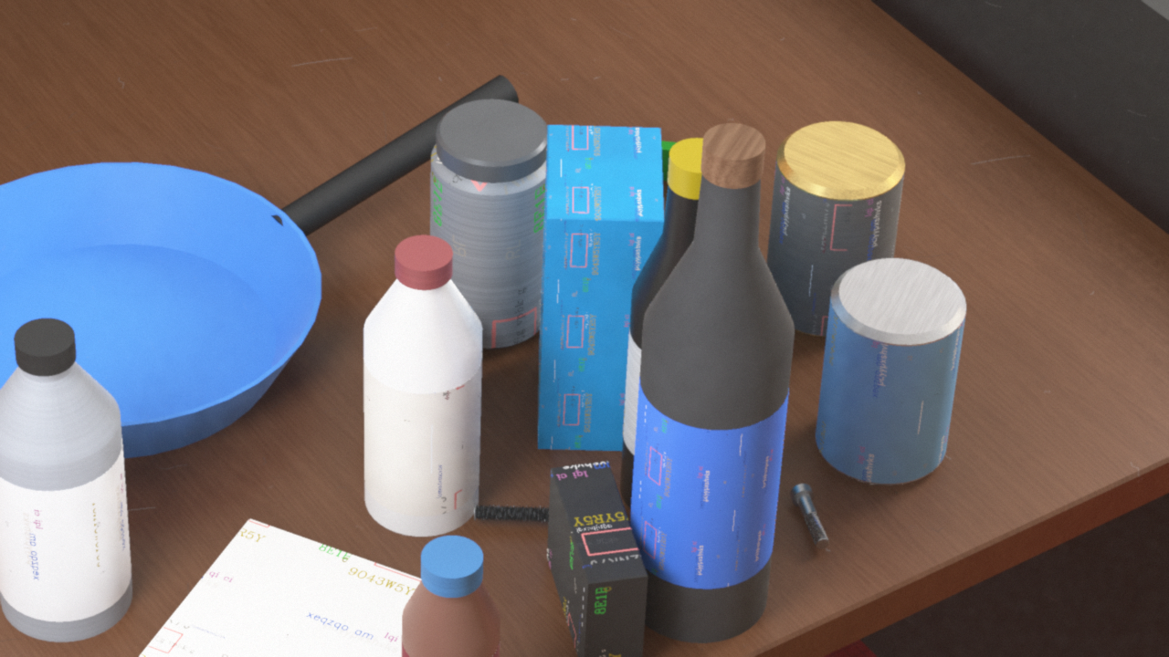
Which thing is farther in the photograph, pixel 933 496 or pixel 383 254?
pixel 383 254

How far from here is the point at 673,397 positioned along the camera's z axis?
163.5 cm

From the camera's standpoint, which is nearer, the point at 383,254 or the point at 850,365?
the point at 850,365

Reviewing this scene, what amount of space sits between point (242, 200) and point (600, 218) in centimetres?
29.5

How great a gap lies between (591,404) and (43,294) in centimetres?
34.4

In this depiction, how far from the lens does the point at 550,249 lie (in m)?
1.757

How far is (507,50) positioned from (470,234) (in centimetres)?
32.2

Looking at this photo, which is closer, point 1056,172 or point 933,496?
point 933,496

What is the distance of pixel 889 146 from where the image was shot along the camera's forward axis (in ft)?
6.225

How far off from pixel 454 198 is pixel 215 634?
11.62 inches

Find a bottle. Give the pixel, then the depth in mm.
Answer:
(60, 493), 1652 mm

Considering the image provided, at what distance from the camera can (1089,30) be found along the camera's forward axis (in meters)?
2.094

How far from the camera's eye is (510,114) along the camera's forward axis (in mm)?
1861

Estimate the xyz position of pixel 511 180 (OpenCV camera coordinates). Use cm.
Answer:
(-4.1, -8.3, 183.4)

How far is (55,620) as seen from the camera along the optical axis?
5.602 ft

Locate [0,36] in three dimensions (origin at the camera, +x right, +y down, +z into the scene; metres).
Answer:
(-0.381, -0.191, 2.140)

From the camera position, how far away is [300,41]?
2148mm

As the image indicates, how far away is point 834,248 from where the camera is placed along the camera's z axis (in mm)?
1886
